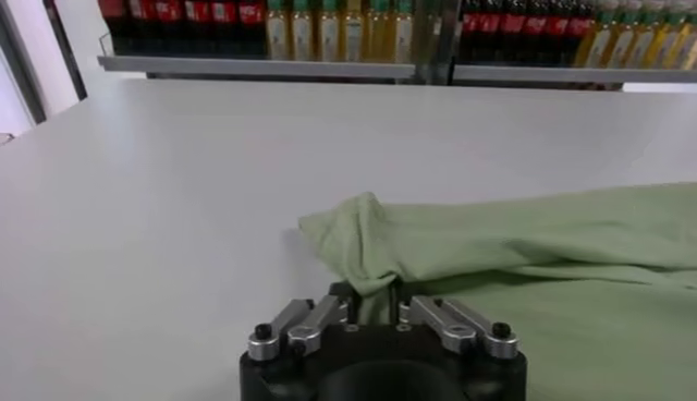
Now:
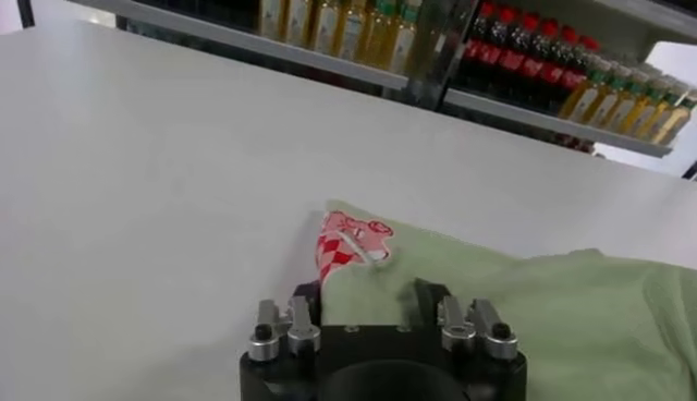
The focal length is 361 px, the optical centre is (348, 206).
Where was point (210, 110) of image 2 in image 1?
[247, 126]
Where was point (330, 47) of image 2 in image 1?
[336, 54]
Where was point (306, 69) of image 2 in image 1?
[319, 80]
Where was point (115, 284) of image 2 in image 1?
[211, 257]
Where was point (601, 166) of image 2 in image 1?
[618, 100]
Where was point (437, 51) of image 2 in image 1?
[436, 34]
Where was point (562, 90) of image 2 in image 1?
[571, 40]
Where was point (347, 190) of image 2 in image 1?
[374, 164]
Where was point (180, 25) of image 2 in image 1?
[201, 67]
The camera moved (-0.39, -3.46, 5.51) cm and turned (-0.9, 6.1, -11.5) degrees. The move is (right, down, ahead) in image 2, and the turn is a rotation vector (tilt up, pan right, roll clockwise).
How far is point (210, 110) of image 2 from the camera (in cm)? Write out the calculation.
Match in image 1: (247, 126)
Lens distortion: small
With the camera's turn undone = (247, 126) rotated by (0.9, -6.1, 11.5) degrees = (223, 94)
Shift in y = 94 − 110 = -16 px
Pixels from centre = 94 − 206 = -112 px
Depth = (focal length × move down − pixels from centre × move ahead) / shift = (361 × (-3.46) − (-112) × 5.51) / (-16) = (-1249.06 − (-617.12)) / (-16) = -631.94 / (-16) = 39.5 cm
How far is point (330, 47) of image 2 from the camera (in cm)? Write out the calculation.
Match in image 1: (336, 54)
Lens distortion: small
With the camera's turn undone = (336, 54) rotated by (0.9, -6.1, 11.5) degrees = (329, 43)
Shift in y = 43 − 47 = -4 px, too small to triangulate
Depth by eye ≈ 96.8 cm
